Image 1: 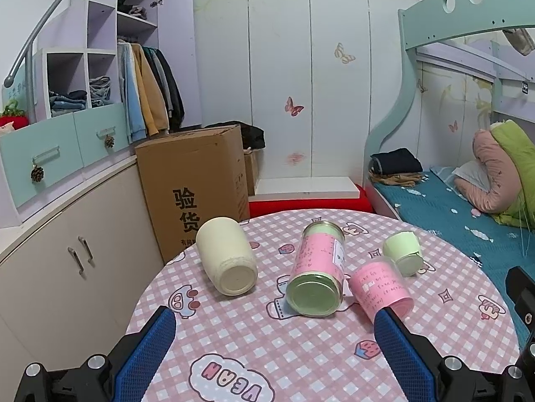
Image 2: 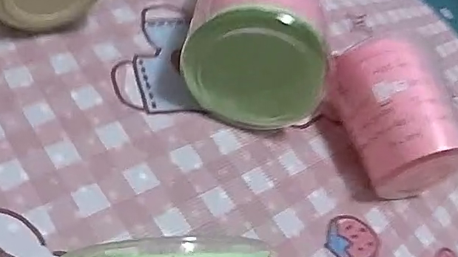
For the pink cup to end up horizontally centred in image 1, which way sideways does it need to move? left
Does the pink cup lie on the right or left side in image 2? right
